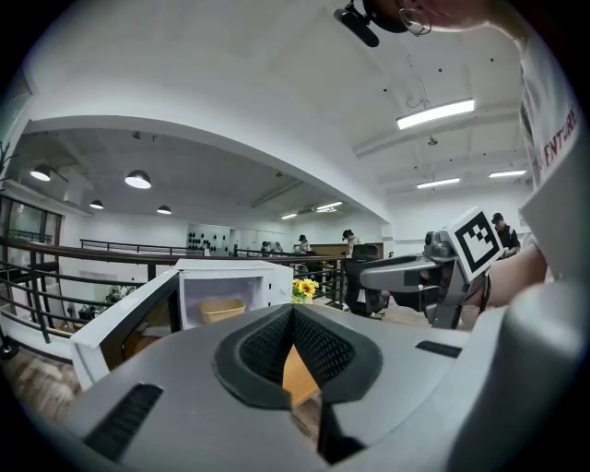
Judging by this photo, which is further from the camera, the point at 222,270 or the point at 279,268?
the point at 279,268

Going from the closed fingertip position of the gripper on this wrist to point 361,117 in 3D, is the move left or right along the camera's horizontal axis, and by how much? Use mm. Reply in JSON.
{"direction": "right", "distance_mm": 1271}

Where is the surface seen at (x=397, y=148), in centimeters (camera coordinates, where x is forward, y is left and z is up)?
(246.8, -240.1, 202.5)

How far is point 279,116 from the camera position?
150.3 centimetres

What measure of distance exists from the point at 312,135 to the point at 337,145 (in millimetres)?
768

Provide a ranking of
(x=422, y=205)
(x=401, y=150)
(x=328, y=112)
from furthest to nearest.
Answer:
(x=422, y=205) → (x=401, y=150) → (x=328, y=112)

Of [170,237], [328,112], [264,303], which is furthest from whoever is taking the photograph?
[170,237]

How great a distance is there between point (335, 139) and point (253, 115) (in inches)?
68.81

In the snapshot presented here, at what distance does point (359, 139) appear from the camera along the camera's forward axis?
2.565m

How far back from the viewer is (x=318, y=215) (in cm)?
577.0

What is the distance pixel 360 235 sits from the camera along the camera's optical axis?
4.964 metres

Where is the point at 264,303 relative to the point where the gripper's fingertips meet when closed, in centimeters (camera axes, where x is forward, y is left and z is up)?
(39.7, 12.5, -21.2)

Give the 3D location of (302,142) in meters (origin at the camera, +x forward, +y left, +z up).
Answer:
(1.730, -0.122, 1.313)

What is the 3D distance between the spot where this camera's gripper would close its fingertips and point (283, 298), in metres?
0.467

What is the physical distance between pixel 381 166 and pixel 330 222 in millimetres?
2839

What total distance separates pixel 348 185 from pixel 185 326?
276.7cm

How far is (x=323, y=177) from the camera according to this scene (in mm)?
1905

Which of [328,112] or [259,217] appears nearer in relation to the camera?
[328,112]

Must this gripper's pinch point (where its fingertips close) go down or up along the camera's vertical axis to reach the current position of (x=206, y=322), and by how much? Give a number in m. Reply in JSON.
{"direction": "down", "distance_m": 0.231}

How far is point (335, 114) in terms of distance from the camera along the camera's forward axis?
80.22 inches

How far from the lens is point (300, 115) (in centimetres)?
176.3

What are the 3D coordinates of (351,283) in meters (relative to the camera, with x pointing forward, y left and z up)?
(1.499, -0.667, -0.551)

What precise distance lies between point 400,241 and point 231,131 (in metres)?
5.436

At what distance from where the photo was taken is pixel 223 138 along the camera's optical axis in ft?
3.459

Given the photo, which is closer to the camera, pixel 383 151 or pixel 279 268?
pixel 279 268

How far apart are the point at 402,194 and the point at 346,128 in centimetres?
336.7

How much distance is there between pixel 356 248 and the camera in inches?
61.67
